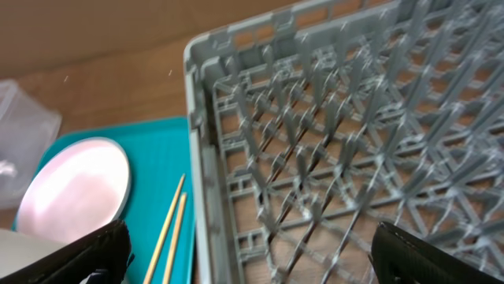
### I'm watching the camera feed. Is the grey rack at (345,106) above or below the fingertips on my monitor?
Above

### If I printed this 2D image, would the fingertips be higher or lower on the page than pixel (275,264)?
Higher

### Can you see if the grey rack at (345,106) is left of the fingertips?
No

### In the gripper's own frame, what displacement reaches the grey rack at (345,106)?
Right by 12.7 centimeters, down by 2.9 centimeters and forward by 26.2 centimeters

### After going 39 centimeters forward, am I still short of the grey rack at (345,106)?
No

